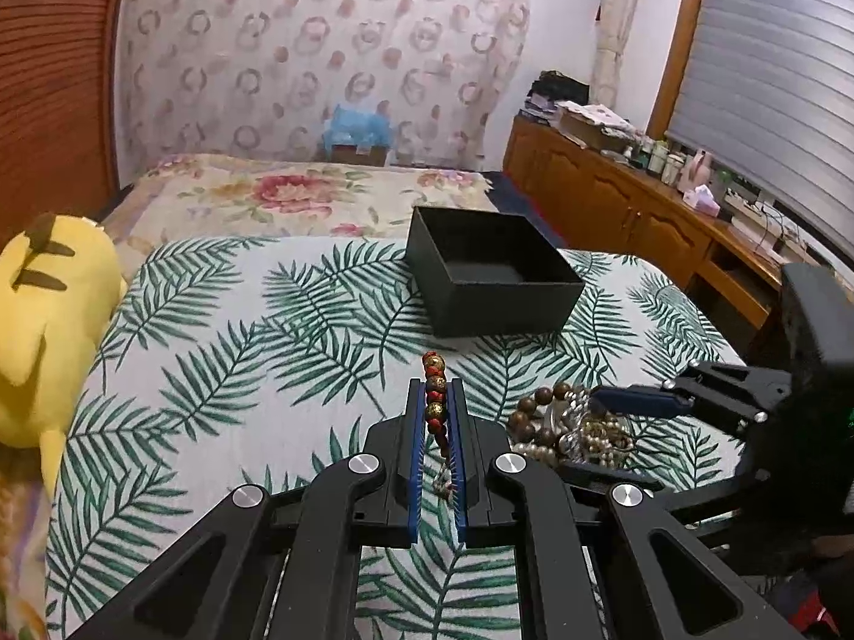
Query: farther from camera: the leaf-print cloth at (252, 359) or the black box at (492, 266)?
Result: black box
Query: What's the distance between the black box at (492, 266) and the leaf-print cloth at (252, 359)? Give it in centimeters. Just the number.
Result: 26.6
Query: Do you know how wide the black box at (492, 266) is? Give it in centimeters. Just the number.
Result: 15.0
